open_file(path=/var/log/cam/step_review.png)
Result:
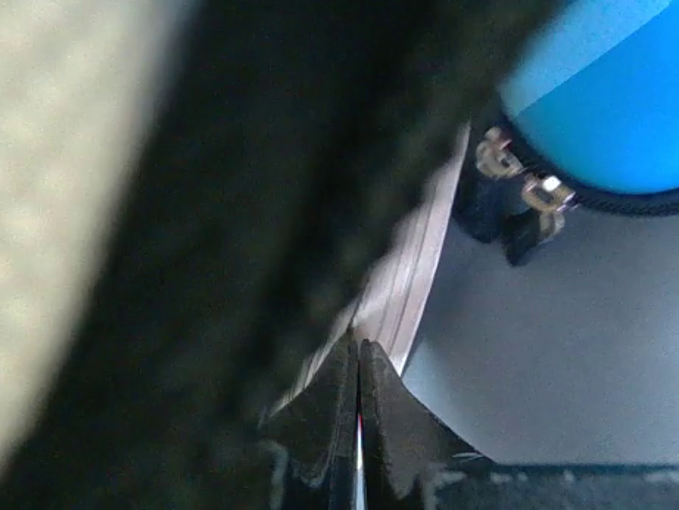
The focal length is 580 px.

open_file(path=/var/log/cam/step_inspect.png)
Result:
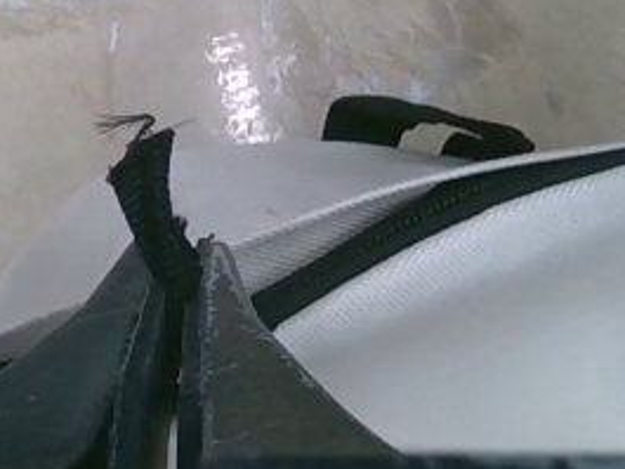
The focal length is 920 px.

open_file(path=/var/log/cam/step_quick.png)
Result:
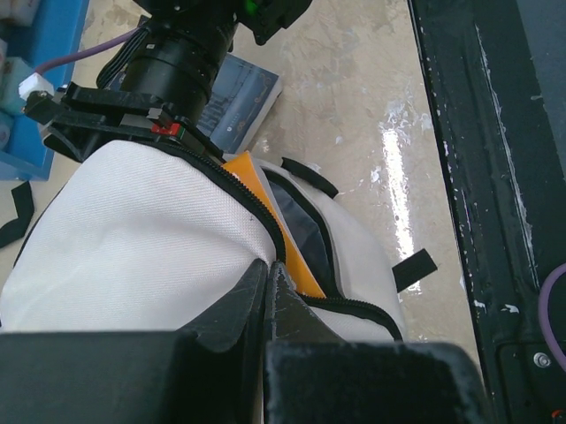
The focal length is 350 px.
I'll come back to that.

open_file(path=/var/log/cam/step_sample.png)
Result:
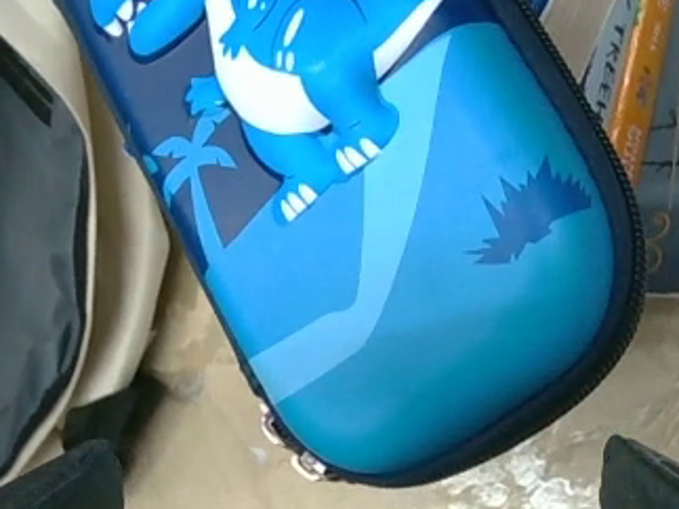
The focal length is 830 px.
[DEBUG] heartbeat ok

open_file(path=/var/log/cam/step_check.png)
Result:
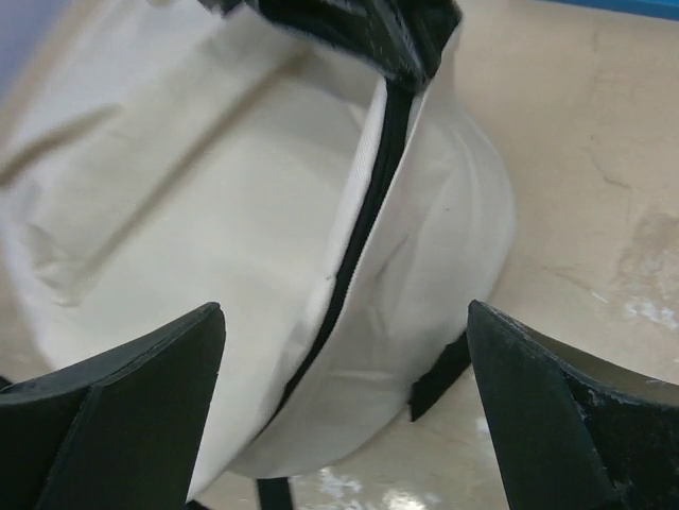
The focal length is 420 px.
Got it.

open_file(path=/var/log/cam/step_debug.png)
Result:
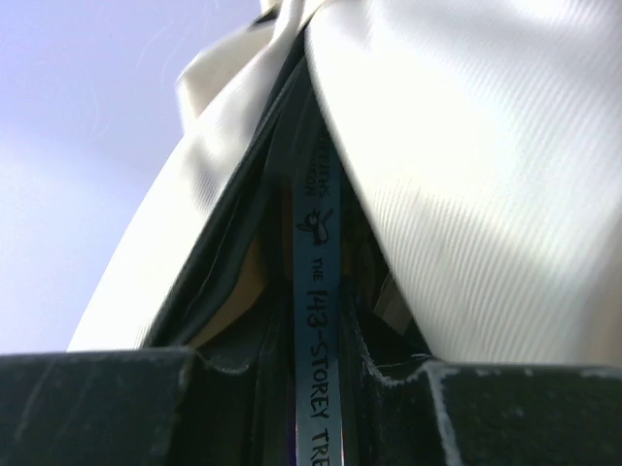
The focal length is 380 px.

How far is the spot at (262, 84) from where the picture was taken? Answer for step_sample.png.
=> About 0.183 metres
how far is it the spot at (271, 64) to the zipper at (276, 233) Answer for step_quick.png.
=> About 0.347 metres
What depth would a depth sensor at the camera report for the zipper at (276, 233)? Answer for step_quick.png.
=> About 0.154 metres
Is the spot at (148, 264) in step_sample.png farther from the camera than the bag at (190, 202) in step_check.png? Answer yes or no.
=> Yes
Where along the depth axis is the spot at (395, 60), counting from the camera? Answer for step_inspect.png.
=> About 0.341 metres
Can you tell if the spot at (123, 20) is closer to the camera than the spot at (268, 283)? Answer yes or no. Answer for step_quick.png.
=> No
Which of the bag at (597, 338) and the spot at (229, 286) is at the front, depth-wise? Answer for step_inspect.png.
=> The spot at (229, 286)
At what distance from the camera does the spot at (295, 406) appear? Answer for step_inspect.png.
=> About 0.086 metres
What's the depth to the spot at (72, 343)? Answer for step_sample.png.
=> About 0.357 metres
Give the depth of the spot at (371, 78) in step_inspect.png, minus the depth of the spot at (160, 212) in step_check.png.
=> 0.088 metres
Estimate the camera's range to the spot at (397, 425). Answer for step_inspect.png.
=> About 0.198 metres
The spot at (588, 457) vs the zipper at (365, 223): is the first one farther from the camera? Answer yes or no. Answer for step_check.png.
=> No
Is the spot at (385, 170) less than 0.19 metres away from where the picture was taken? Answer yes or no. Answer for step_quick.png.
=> No
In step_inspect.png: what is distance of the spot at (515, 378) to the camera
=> About 0.210 metres
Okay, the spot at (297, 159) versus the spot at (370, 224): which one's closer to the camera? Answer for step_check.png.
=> The spot at (370, 224)
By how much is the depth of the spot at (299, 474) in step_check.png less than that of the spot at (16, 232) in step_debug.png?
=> 0.270 metres
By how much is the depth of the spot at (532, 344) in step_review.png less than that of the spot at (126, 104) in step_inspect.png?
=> 0.164 metres
